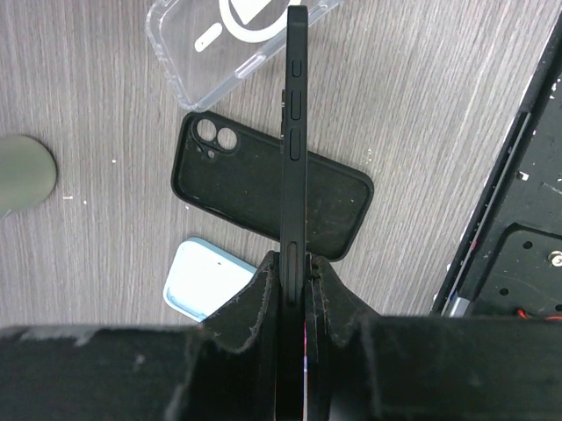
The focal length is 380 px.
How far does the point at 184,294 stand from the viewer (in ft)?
1.168

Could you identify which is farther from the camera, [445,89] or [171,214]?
[171,214]

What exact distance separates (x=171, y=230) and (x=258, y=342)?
294 mm

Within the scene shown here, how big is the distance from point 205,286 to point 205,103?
160mm

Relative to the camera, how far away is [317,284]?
10.4 centimetres

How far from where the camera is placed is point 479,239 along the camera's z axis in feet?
0.879

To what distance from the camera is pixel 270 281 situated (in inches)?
4.21

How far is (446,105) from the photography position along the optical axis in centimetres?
24.1

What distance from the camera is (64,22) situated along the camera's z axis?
29.4 cm

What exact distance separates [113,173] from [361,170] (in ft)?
0.689

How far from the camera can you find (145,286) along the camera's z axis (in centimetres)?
37.2

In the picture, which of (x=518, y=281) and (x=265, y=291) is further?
(x=518, y=281)

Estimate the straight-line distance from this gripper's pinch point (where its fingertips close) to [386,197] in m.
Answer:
0.147

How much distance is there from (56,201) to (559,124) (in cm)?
40.9

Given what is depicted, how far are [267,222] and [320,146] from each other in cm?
7.5

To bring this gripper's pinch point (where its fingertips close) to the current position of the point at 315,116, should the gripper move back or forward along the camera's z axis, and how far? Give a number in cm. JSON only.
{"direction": "forward", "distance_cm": 11.9}

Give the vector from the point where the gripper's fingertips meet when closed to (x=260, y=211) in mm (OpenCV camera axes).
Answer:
(-23, -18, 155)

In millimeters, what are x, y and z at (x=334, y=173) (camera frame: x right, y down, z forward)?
(39, -27, 276)

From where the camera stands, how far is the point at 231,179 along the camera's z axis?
0.988 feet

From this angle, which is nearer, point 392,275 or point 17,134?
point 392,275

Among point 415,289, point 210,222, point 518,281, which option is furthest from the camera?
point 210,222

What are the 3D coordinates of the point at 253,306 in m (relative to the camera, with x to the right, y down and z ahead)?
(-0.006, 0.022, 0.089)

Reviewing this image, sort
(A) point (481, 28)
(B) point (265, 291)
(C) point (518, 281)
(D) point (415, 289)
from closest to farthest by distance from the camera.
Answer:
(B) point (265, 291) → (A) point (481, 28) → (C) point (518, 281) → (D) point (415, 289)

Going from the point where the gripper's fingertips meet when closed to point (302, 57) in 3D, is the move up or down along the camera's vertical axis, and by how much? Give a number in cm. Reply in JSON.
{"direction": "up", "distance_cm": 7.1}

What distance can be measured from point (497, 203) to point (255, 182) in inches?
6.93

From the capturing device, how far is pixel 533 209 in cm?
24.9

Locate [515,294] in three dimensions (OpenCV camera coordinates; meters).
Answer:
(0.174, 0.062, 0.268)
